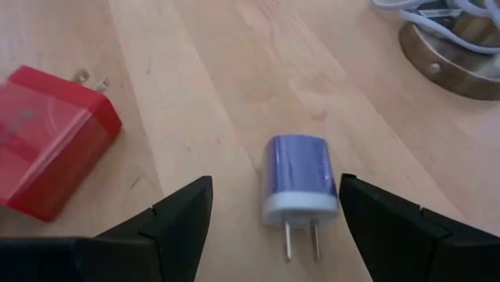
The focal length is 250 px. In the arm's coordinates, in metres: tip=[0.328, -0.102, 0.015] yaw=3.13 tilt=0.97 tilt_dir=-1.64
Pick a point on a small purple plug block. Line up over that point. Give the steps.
Small purple plug block: at (301, 179)
Spot straight below the gripper: (275, 185)
Gap right in the picture ≈ 0.009 m
Gap up in the picture ≈ -0.001 m
Picture right, in the arm's axes = (cos(yaw), sin(yaw)) = (cos(3.13), sin(3.13)) = (-1.000, 0.012)
Picture up, in the arm's axes = (-sin(yaw), cos(yaw)) = (-0.012, -1.000)
Move = gap right × picture right + gap up × picture up = 0.009 × (-1.000, 0.012) + (-0.001) × (-0.012, -1.000) = (-0.009, 0.001) m
Goal = tip + move = (0.328, -0.102) + (-0.009, 0.001) = (0.319, -0.101) m
Distance to move = √((-0.009)² + 0.001²) = 0.009 m
Lined up already (within 0.02 m)? 0.009 < 0.02, so yes
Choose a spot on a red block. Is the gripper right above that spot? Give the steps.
Red block: at (48, 149)
Spot straight below the gripper: (275, 185)
Gap right in the picture ≈ -0.092 m
Gap up in the picture ≈ 0.006 m
Picture right, in the arm's axes = (cos(yaw), sin(yaw)) = (cos(3.13), sin(3.13)) = (-1.000, 0.012)
Picture up, in the arm's axes = (-sin(yaw), cos(yaw)) = (-0.012, -1.000)
Move = gap right × picture right + gap up × picture up = -0.092 × (-1.000, 0.012) + 0.006 × (-0.012, -1.000) = (0.092, -0.007) m
Goal = tip + move = (0.328, -0.102) + (0.092, -0.007) = (0.420, -0.109) m
Distance to move = √(0.092² + (-0.007)²) = 0.092 m
Lined up (within 0.02 m)? 0.092 ≥ 0.02, so no
